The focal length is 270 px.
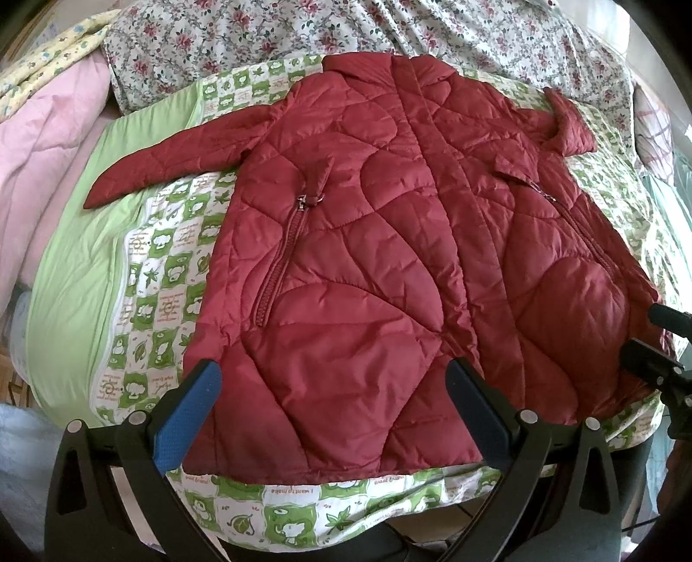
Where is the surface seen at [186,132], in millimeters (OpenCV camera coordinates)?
(-275, -279, 385)

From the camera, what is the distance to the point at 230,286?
21.9 cm

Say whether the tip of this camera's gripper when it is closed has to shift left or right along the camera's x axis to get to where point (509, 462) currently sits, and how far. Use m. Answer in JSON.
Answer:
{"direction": "right", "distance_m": 0.051}

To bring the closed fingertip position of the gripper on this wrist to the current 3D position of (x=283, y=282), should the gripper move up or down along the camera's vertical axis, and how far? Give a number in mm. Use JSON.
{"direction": "up", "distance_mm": 35}

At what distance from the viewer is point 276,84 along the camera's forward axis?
455mm

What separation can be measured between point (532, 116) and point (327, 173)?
16.03 inches

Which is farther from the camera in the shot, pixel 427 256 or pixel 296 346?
pixel 427 256

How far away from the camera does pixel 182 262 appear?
0.286 meters

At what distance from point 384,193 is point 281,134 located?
6.75 inches

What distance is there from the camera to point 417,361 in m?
0.193

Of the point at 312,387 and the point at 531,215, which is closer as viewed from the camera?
the point at 312,387

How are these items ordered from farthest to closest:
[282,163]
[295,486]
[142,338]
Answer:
[282,163] > [142,338] > [295,486]

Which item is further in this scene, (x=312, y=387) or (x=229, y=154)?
(x=229, y=154)

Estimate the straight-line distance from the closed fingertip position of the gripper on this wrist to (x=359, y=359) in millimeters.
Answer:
64

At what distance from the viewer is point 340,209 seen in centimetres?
26.2

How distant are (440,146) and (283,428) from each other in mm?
365

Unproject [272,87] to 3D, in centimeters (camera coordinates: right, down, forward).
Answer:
(-13.3, -42.3, 45.6)

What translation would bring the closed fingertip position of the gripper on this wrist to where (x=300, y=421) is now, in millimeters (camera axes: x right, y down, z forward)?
(-23, 61, 36)

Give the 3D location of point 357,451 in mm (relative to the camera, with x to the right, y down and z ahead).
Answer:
(17, 117, 159)

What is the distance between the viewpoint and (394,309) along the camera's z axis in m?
0.219

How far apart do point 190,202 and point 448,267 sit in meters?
0.337

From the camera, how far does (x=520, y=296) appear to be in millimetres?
205

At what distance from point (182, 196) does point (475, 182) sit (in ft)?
1.308

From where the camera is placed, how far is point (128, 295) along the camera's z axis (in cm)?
27.2

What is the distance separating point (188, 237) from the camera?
0.983ft

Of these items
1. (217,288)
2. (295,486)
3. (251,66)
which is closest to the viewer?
(295,486)

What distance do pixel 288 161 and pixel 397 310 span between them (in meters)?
0.218
